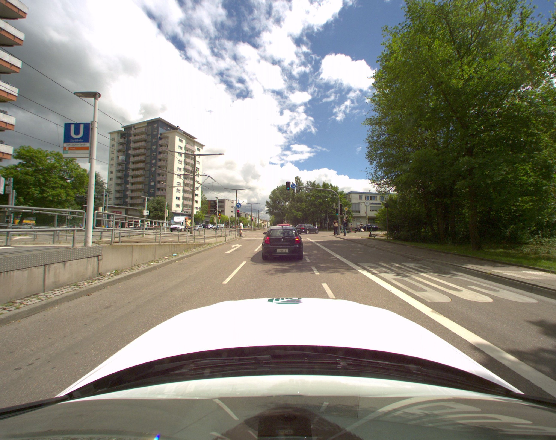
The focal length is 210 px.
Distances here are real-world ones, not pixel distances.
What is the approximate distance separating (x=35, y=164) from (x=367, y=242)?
1499 inches

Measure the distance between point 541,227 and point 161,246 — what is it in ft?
62.6

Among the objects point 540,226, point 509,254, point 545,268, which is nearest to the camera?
point 545,268

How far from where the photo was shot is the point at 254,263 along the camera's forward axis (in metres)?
7.87

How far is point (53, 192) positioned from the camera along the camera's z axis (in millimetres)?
25560

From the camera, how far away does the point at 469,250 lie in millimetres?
9870

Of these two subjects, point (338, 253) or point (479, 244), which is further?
point (479, 244)

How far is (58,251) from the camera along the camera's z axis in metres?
4.53

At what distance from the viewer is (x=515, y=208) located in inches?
511

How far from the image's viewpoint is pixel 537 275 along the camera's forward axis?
5.36 meters

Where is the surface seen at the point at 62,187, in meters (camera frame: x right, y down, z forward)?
(-29.53, -4.10, 27.95)

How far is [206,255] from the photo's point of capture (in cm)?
977

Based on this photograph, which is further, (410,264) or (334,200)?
(334,200)

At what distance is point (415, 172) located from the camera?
37.2 ft

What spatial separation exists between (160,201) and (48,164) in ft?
101

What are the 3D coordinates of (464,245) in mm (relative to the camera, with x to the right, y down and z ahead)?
(11251, 1626, 12780)

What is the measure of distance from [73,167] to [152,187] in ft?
172

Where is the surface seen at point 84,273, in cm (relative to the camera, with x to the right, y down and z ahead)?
(-482, 132, 509)

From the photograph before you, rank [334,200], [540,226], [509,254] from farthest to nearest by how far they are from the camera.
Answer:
[334,200] → [540,226] → [509,254]

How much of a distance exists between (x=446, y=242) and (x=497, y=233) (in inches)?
108

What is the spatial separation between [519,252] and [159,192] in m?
87.5

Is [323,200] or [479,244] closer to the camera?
[479,244]

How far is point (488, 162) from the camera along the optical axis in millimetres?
8195
